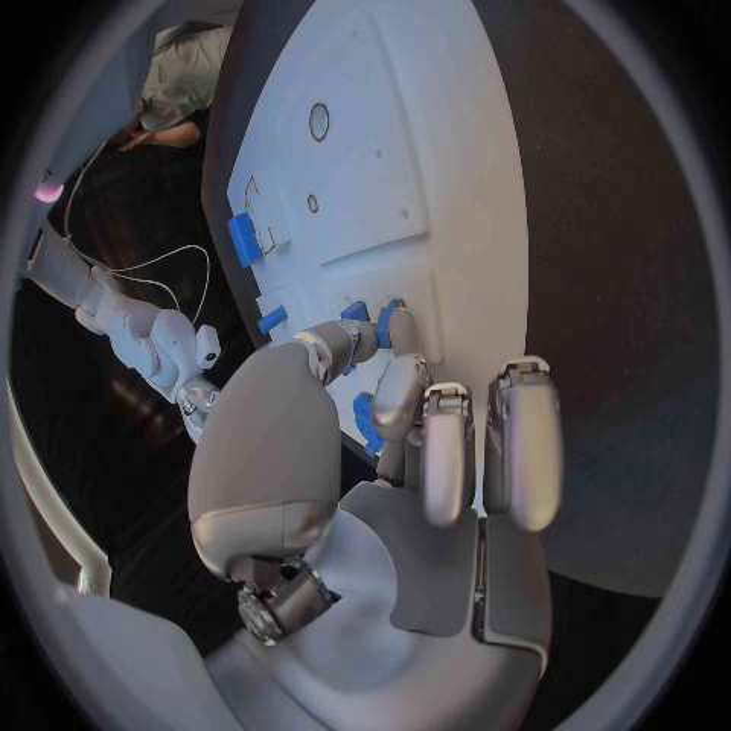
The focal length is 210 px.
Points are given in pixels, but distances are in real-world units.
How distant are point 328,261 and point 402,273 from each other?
0.233 feet

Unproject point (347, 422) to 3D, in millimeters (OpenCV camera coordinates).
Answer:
(-34, 73, 322)

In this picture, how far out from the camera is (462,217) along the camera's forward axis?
3.50 inches

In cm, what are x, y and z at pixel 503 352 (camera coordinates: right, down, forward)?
(7.9, -0.6, 10.6)

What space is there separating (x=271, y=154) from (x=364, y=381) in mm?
217

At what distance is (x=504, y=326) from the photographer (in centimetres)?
10.0

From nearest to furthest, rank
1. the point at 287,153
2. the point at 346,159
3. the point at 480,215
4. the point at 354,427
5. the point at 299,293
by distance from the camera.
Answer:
1. the point at 480,215
2. the point at 346,159
3. the point at 287,153
4. the point at 299,293
5. the point at 354,427

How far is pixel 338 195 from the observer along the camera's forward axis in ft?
0.403

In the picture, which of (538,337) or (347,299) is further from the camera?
(347,299)

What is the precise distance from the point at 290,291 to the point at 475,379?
0.697 ft

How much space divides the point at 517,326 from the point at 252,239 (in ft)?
0.978

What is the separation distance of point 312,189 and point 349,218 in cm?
4.3

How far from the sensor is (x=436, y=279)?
115 millimetres

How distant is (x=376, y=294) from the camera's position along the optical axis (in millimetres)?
143

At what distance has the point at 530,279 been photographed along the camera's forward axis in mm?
81

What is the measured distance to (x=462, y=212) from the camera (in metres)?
0.088

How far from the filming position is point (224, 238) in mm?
363

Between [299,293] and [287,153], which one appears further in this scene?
[299,293]

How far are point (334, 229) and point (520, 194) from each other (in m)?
0.122

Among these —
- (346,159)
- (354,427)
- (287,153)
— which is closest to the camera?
(346,159)

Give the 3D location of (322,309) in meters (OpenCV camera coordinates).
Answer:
(-0.049, -0.046, 0.207)

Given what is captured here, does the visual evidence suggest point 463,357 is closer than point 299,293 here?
Yes

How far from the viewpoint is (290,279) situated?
23.1 centimetres
